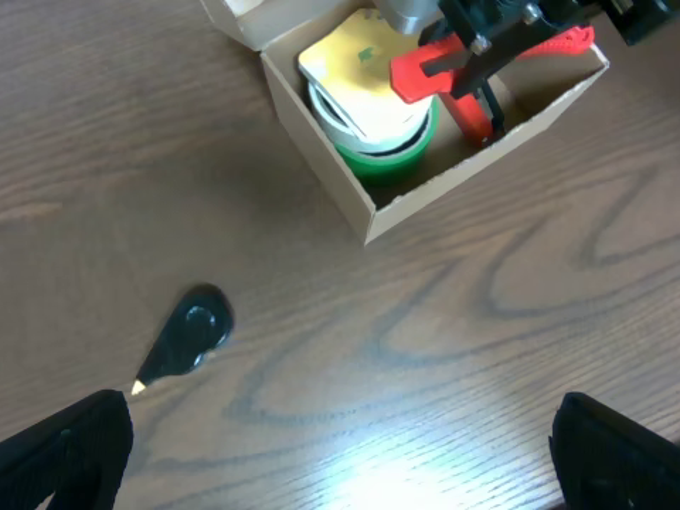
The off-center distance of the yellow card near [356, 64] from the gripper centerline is 1.3 centimetres right.
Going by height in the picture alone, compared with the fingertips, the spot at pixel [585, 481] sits lower.
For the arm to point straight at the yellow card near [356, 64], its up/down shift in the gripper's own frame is 5.2 centimetres up.
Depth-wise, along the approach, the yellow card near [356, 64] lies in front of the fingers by 26.1 centimetres.
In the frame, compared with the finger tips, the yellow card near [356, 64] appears higher.
